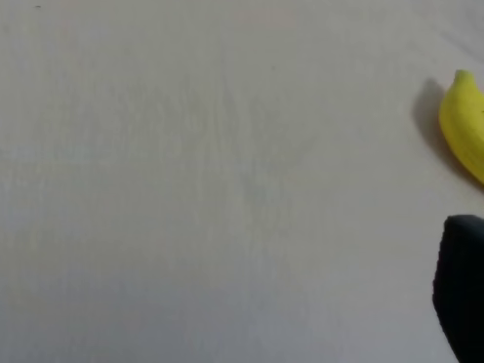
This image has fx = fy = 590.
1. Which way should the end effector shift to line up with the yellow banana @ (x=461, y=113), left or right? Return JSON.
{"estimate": "right"}
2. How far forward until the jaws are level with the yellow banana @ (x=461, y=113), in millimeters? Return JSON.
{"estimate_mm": 255}
